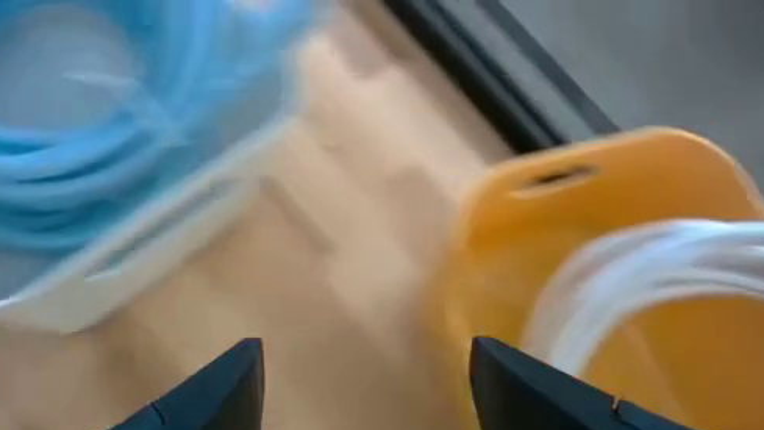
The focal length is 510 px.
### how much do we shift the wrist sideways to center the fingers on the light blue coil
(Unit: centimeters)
Roughly 11.1cm left.

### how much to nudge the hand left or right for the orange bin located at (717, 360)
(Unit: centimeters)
About 17.5cm right.

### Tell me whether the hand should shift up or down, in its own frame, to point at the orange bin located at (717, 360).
Shift down.

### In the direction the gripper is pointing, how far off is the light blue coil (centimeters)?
6.5cm from the fingertips.

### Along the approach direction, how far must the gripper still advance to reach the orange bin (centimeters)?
11.7cm or so.

